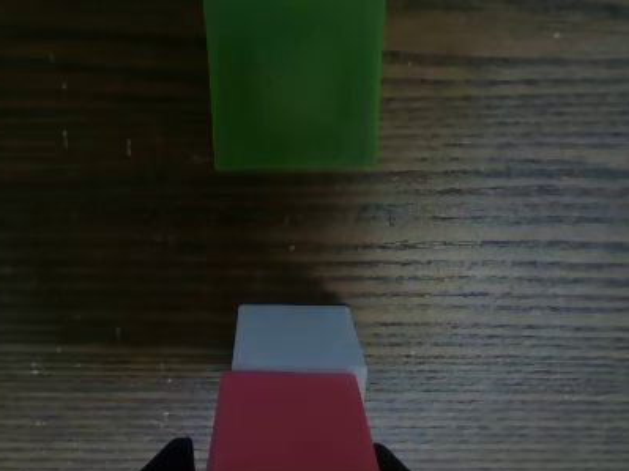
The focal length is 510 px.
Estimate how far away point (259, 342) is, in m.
0.10
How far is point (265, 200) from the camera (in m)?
0.11
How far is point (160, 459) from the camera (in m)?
0.09
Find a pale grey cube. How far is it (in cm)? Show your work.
Position in the image: (298, 342)
Endpoints: (234, 336), (363, 353)
Span in pixels = √((363 − 234)² + (353 − 336)²) = 130 px
Actual span ≈ 2.7 cm
Depth = focal length × actual span / span in pixels = 510 × 2.7 / 130 = 10.6 cm
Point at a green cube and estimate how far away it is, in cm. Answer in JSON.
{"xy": [295, 79], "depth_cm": 7.4}
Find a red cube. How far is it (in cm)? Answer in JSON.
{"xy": [294, 449], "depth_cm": 7.9}
